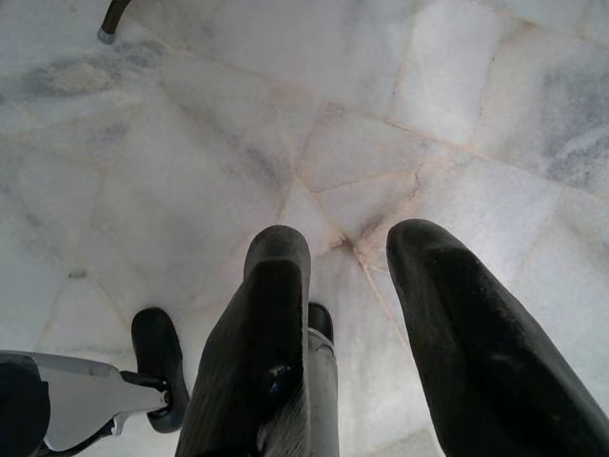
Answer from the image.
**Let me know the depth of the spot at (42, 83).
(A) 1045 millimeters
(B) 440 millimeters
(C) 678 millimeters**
C

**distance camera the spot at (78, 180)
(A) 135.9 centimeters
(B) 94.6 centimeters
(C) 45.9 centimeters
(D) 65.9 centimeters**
D

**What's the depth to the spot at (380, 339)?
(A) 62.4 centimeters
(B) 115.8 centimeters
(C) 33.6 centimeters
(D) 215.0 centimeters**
A

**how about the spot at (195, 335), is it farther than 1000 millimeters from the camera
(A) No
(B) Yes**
A

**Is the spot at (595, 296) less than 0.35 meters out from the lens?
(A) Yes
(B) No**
B

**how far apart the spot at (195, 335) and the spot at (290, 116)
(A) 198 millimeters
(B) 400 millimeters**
B

